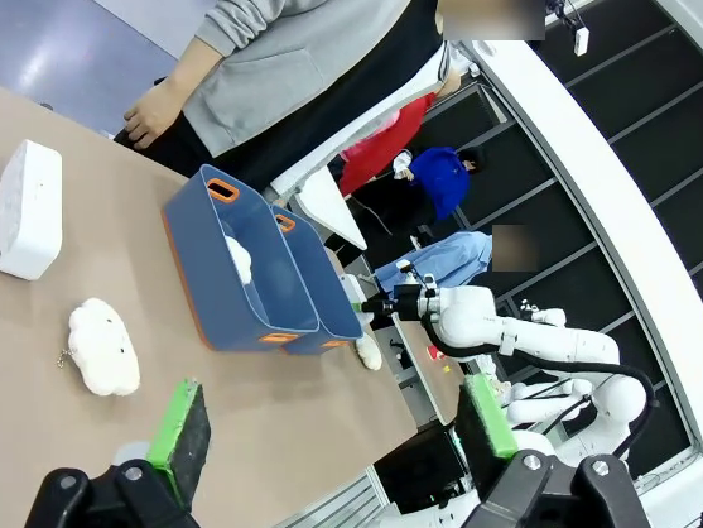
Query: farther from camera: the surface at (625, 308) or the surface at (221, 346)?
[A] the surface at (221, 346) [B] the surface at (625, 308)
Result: B
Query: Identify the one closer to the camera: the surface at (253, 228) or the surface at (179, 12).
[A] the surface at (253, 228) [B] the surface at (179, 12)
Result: A
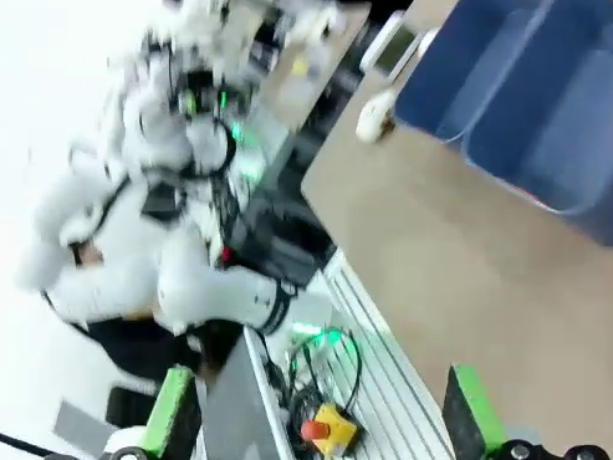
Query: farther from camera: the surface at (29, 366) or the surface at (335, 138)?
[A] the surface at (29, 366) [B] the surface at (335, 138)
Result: A
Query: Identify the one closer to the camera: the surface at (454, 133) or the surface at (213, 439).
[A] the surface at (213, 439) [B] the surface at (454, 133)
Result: B
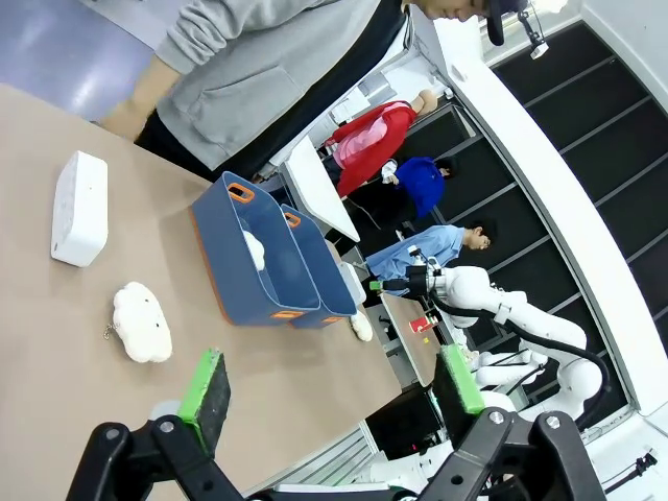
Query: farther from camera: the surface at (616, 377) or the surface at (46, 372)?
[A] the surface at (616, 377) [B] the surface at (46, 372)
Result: A
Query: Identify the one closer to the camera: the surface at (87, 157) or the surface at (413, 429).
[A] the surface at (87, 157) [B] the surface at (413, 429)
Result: A
